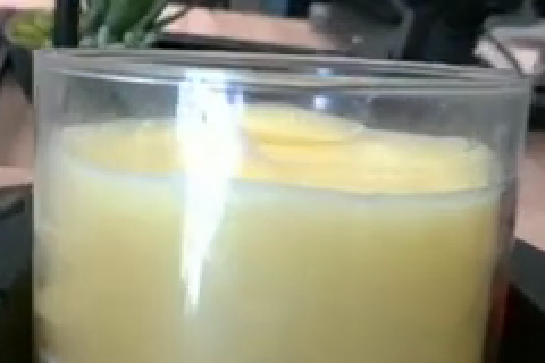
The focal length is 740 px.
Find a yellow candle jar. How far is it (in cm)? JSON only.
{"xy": [273, 282], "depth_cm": 6.8}
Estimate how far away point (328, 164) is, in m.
0.068
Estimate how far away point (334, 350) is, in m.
0.069
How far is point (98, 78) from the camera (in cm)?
7.4
